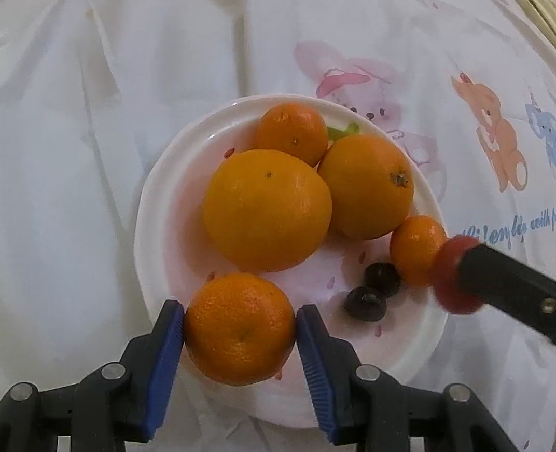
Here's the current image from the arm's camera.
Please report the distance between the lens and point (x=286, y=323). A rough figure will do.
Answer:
around 4 in
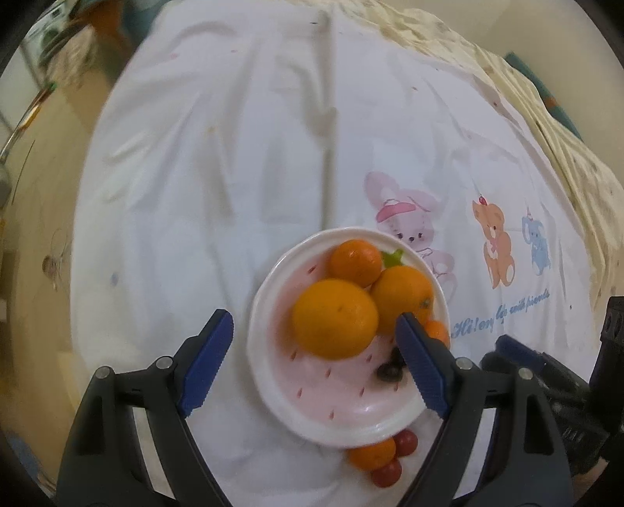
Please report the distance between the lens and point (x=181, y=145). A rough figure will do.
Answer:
around 7 in
